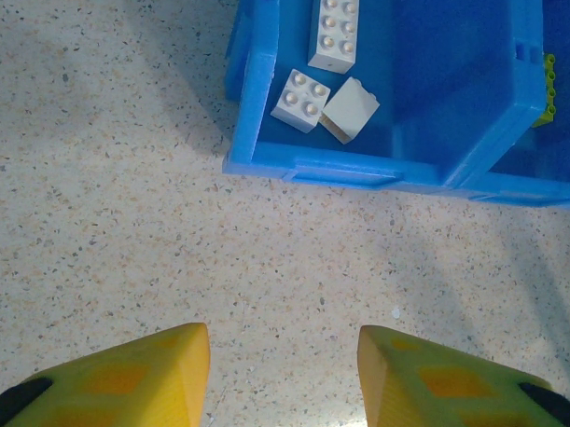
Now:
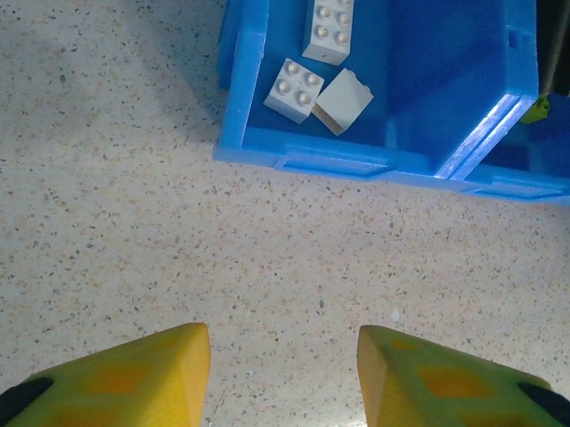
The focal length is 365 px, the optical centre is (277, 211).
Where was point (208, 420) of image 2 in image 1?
[209, 416]
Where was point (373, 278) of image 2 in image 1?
[374, 275]
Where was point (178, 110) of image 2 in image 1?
[179, 108]
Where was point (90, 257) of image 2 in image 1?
[92, 254]
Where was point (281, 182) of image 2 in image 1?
[281, 179]
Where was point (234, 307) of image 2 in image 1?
[235, 303]
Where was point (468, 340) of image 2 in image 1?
[469, 338]
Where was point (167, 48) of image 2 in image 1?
[168, 46]
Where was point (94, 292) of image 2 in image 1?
[97, 288]
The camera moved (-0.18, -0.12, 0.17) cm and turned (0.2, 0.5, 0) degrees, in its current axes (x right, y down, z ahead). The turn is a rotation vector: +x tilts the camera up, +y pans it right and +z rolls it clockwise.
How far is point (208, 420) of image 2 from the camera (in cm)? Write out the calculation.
In image 1: (209, 416)
Lens distortion: small
Without the rotation = (209, 416) rotated by (-0.2, -0.5, 0) degrees = (206, 418)
Disparity in x = 206 - 208 = -2 px, too small to triangulate
Depth ≈ 23.6 cm
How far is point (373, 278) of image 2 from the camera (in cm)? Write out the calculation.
In image 1: (374, 275)
Lens distortion: small
Without the rotation = (374, 275) rotated by (-0.2, -0.5, 0) degrees = (371, 276)
Disparity in x = 371 - 373 = -2 px, too small to triangulate
Depth ≈ 28.1 cm
